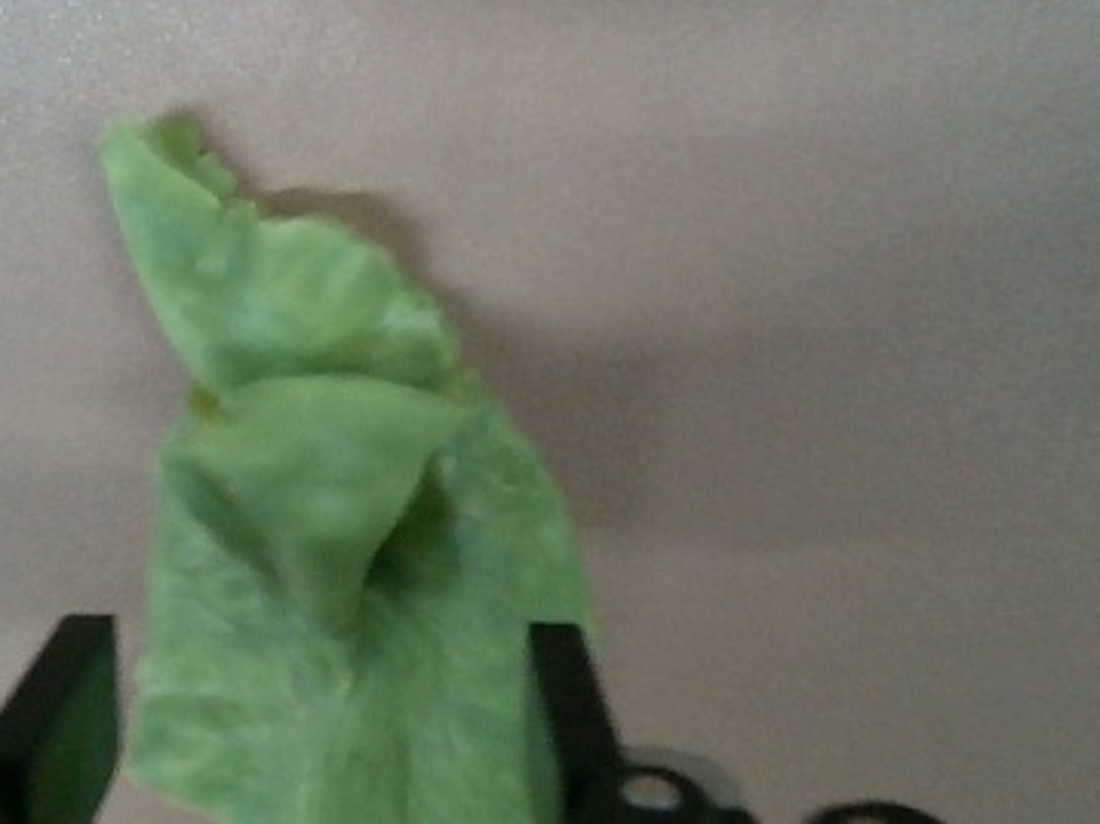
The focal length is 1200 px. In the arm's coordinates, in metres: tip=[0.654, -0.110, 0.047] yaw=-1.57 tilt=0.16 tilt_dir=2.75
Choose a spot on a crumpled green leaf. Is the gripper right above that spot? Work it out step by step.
Crumpled green leaf: pixel (327, 591)
Going straight down, the gripper lands at: (335, 633)
Offset right in the picture ≈ -0.001 m
Offset up in the picture ≈ 0.008 m
Picture right, in the arm's axes = (cos(yaw), sin(yaw)) = (cos(-1.57), sin(-1.57)) = (0.001, -1.000)
Picture up, in the arm's axes = (-sin(yaw), cos(yaw)) = (1.000, 0.001)
Move = offset right × picture right + offset up × picture up = -0.001 × (0.001, -1.000) + 0.008 × (1.000, 0.001) = (0.008, 0.001) m
New position = tip + move = (0.654, -0.110) + (0.008, 0.001) = (0.662, -0.109) m
Distance to move = √(0.008² + 0.001²) = 0.008 m
Lined up (within 0.02 m)? 0.008 < 0.02, so yes
